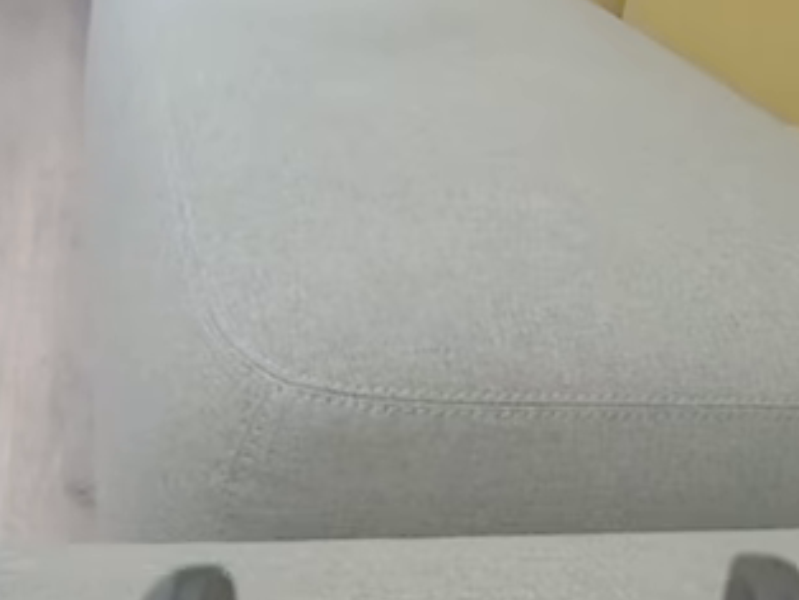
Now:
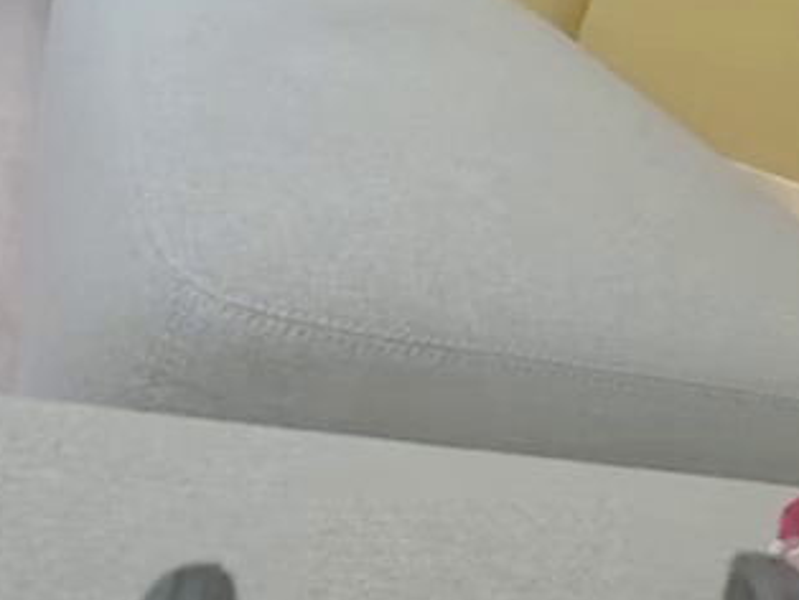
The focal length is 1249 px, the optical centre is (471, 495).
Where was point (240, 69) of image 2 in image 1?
[286, 113]
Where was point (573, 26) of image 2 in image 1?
[617, 2]
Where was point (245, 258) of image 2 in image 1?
[316, 332]
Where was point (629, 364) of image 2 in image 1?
[736, 396]
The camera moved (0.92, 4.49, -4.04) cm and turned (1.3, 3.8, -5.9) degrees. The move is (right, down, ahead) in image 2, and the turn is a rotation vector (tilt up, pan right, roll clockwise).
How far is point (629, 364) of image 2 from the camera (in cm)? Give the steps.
Same point in image 1: (736, 396)
Lens distortion: small
Corrected for the turn = (736, 396) rotated by (-1.3, -3.8, 5.9) degrees = (658, 449)
Shift in y = 449 - 364 = 85 px
Pixels from centre = 449 - 495 = -46 px
Depth = (focal length × move down - pixels from centre × move ahead) / shift = (1249 × 4.49 - (-46) × (-4.04)) / 85 = (5608.01 - 185.84) / 85 = 5422.17 / 85 = 63.8 cm
